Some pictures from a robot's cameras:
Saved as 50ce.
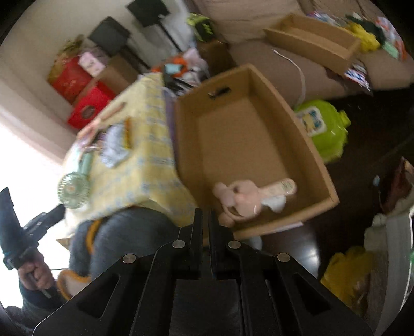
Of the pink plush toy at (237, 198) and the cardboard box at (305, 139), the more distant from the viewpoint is the pink plush toy.
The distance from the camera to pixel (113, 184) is 252 millimeters.
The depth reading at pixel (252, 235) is 210 millimeters.
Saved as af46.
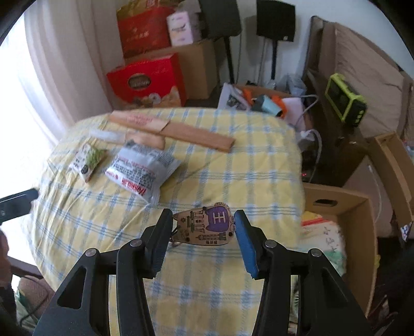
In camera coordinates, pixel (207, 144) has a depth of 228 millimeters.
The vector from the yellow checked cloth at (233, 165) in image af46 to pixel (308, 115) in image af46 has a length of 523 millimeters.
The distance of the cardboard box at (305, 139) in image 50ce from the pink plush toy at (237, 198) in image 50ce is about 175 millimeters.
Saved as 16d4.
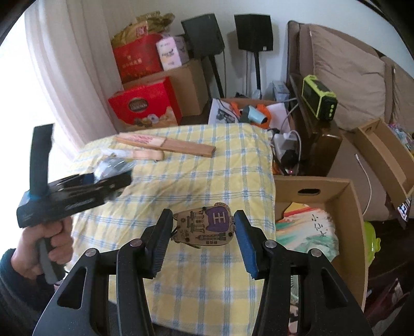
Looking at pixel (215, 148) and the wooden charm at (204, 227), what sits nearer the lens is the wooden charm at (204, 227).
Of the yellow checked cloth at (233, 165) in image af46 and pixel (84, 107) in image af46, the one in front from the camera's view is the yellow checked cloth at (233, 165) in image af46.
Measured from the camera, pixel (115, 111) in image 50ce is 376 millimeters away.
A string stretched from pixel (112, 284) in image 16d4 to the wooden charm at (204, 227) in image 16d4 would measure 187 millimeters.
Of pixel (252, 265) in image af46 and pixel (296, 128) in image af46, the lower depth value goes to pixel (252, 265) in image af46.
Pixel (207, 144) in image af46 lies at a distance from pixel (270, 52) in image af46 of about 856 millimeters.
